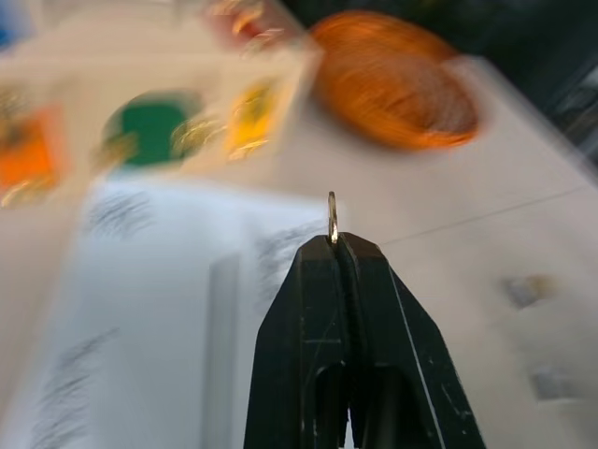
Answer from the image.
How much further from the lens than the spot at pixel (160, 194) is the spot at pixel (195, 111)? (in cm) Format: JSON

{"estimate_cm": 12.7}

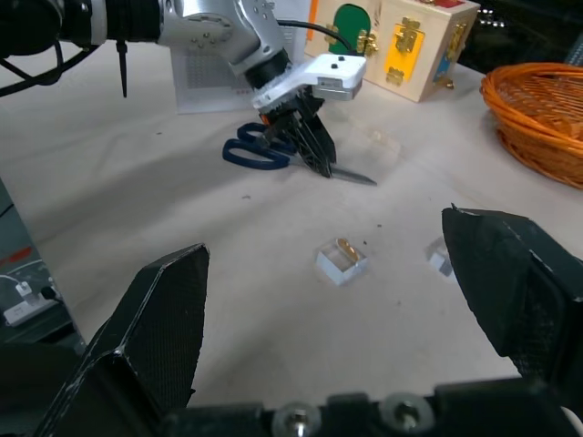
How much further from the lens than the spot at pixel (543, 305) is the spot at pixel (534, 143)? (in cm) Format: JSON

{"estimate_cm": 34.5}

